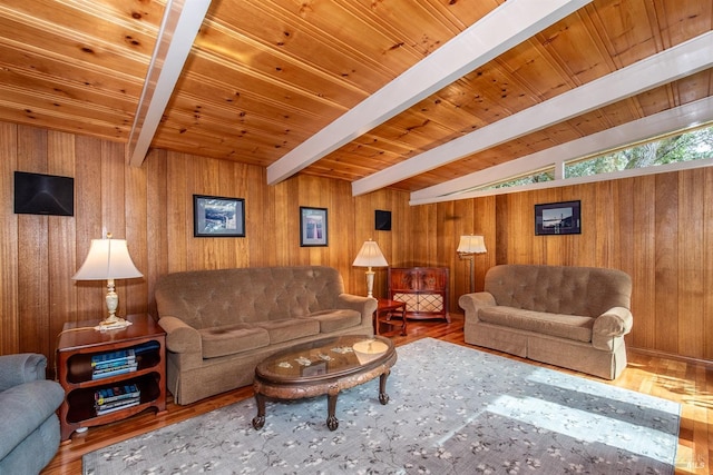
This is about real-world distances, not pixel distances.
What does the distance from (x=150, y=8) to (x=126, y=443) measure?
2.53 meters

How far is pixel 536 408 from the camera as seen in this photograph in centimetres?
244

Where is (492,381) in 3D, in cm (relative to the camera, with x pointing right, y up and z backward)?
(124, -131, -293)

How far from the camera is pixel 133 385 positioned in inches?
99.3

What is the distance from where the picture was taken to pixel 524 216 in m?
4.64

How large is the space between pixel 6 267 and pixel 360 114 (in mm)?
3073

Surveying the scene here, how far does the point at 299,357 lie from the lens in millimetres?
2492

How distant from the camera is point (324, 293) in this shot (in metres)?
4.04

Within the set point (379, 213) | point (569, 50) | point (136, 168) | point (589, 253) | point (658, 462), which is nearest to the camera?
point (658, 462)

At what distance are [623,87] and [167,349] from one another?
411 cm

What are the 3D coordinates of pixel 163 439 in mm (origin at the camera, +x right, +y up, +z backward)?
(-1248, -1309, -2078)

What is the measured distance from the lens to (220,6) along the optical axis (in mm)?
1615

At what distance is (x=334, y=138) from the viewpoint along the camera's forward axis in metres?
2.96

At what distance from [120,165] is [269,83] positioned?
72.8 inches

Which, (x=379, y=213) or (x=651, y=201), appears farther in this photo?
(x=379, y=213)

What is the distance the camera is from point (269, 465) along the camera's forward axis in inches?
71.9

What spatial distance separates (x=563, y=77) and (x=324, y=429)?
3126 millimetres

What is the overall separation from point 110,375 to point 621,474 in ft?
10.6

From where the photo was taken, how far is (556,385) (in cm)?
284

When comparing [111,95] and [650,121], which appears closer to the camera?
[111,95]

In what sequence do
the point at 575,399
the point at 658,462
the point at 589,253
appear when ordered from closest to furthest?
the point at 658,462 < the point at 575,399 < the point at 589,253

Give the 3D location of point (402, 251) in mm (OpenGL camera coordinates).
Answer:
(851, -266, -5922)
